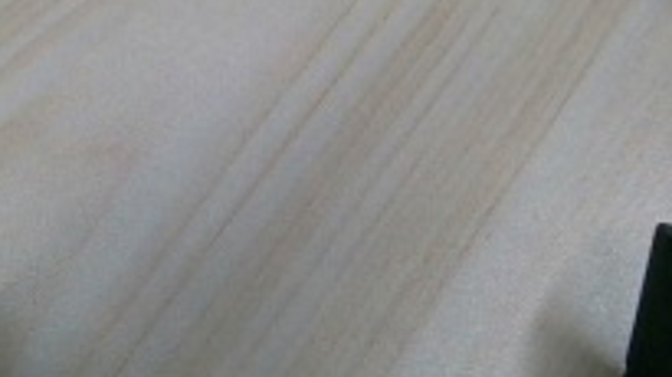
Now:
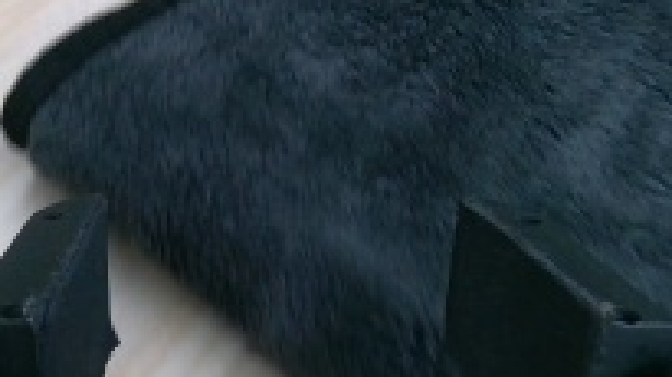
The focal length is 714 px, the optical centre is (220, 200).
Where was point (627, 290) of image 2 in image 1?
on the gripper
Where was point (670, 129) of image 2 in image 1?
out of view
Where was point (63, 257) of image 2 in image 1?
on the gripper
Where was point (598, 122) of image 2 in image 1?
out of view
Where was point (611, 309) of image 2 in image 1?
on the gripper
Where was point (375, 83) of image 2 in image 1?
out of view
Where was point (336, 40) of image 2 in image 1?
out of view
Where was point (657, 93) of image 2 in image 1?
out of view
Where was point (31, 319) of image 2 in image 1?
on the gripper
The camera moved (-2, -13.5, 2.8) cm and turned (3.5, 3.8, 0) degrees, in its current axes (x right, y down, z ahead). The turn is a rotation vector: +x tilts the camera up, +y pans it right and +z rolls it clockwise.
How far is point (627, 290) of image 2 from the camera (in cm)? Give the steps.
Match in image 1: it moves with the camera, so can't triangulate
Depth ≈ 7.3 cm
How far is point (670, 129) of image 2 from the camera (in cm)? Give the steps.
Match in image 1: out of view, so can't triangulate
Depth ≈ 16.9 cm
